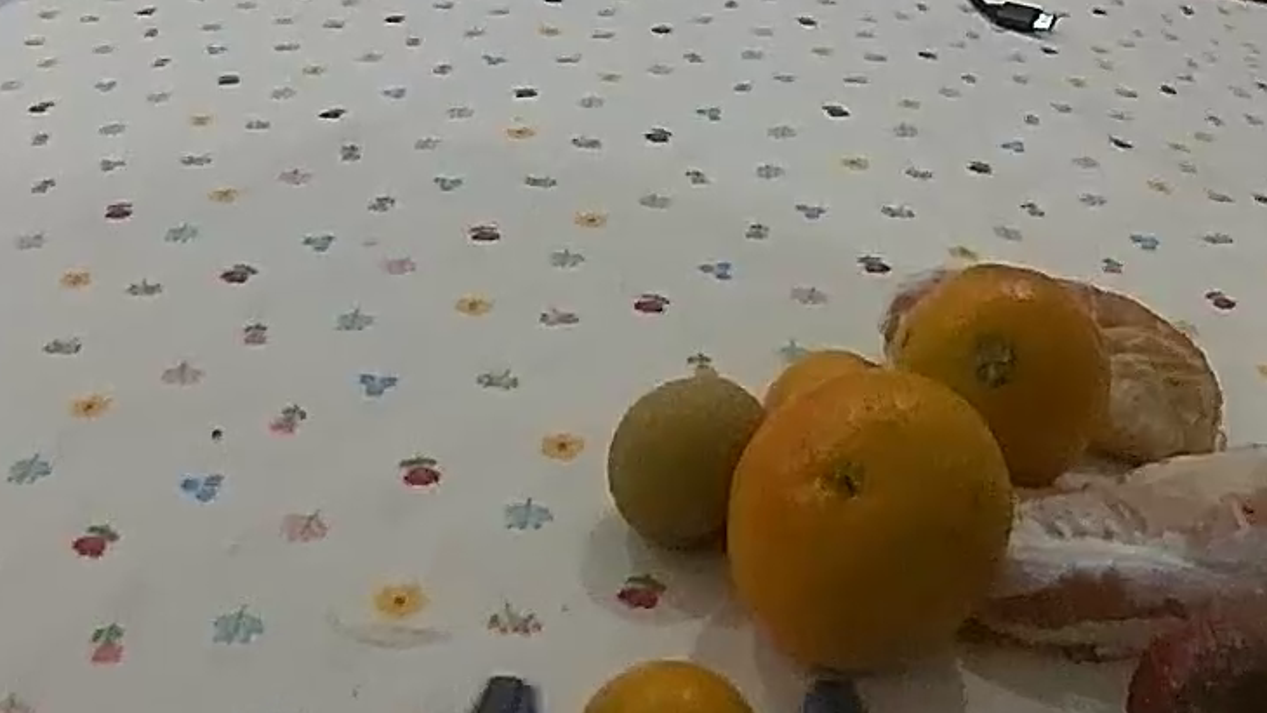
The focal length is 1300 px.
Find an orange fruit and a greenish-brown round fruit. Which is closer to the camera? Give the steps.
Orange fruit: at (868, 496), depth: about 17.3 cm
Greenish-brown round fruit: at (675, 449), depth: about 20.2 cm
Comparison: 17.3 < 20.2
Closer to the camera: orange fruit
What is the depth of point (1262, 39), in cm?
51.3
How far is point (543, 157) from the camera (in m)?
0.33
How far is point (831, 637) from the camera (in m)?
0.18
